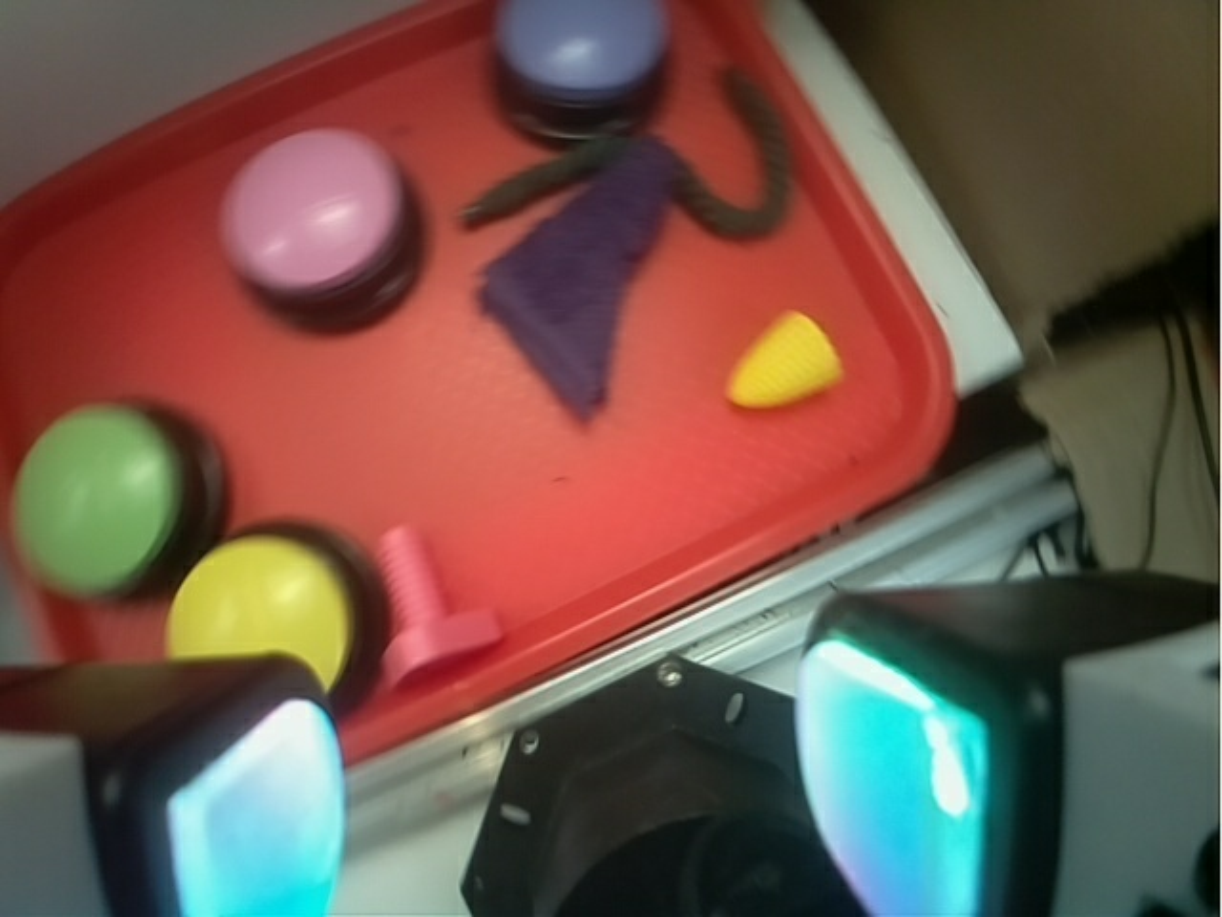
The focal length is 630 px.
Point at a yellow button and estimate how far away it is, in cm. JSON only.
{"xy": [264, 593], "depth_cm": 23.0}
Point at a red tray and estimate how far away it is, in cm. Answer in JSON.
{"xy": [579, 530], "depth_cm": 26.6}
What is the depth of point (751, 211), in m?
0.283
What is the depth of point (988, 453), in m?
0.270
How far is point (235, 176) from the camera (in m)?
0.286
